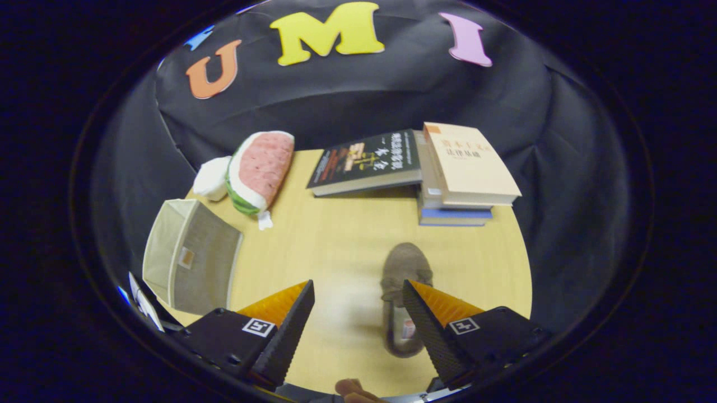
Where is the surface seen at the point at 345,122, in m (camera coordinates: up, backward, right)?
(0.344, -0.596, -0.066)

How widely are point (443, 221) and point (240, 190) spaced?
1.504 feet

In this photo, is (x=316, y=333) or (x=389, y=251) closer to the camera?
(x=316, y=333)

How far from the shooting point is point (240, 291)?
283 millimetres

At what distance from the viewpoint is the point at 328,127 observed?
61.5 cm

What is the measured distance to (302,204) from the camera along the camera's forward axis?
0.43 meters

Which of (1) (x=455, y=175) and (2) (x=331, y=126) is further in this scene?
(2) (x=331, y=126)

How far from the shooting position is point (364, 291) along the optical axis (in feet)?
0.95

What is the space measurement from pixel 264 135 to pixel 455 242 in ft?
1.97

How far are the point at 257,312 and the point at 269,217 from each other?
0.38 m

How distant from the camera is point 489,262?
295mm

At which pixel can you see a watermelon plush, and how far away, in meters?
(260,168), 0.381 meters

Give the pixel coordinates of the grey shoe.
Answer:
(404, 264)

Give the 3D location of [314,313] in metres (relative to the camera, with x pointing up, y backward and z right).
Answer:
(-0.224, -0.258, -0.088)

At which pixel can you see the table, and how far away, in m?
[342,240], 0.364 m

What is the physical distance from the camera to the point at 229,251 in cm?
33.2

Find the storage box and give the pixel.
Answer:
(187, 259)

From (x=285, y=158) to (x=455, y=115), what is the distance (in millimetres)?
605

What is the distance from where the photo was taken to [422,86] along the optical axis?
0.45m

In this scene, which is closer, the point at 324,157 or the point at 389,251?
the point at 389,251

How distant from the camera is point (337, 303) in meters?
0.27
